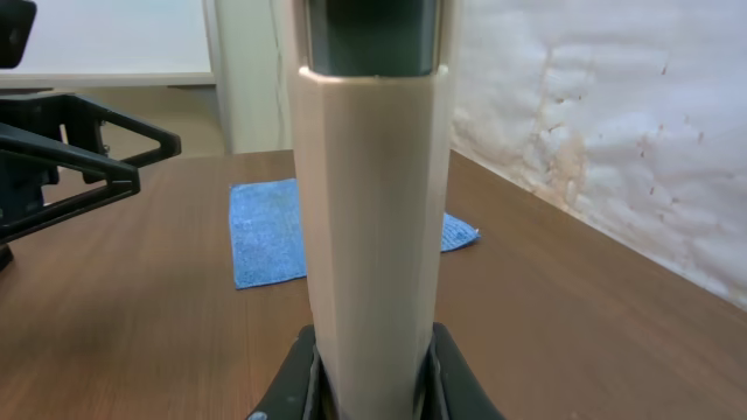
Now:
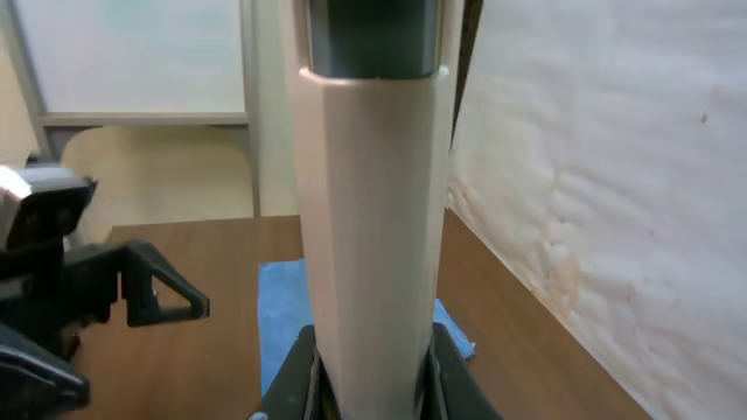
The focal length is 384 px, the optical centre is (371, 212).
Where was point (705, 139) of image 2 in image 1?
out of view
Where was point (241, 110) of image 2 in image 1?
[206, 70]
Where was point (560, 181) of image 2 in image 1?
[553, 58]
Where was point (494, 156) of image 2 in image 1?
[478, 63]
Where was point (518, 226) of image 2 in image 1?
[511, 127]
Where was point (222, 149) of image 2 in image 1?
[189, 114]
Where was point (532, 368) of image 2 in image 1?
[544, 247]
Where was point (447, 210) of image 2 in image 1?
hidden
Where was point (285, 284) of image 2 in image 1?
[260, 199]
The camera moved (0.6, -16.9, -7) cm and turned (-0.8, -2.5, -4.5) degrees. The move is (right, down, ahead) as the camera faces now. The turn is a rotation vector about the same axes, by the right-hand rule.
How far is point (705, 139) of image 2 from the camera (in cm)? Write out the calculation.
Same point in image 1: out of view, so can't triangulate
Depth by eye ≈ 43.2 cm
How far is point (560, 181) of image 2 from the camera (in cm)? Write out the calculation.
Same point in image 1: (553, 58)
Lens distortion: small
Corrected for the turn = (553, 58) rotated by (0.8, 2.5, 4.5) degrees = (587, 64)
Parallax in y = 64 - 181 = -117 px
Pixels from centre = 64 - 212 = -148 px
Depth = (focal length · move down - pixels from centre · move ahead) / parallax = (384 · (-16.9) - (-148) · (-7)) / (-117) = (-6489.6 - 1036) / (-117) = -7525.6 / (-117) = 64.3 cm
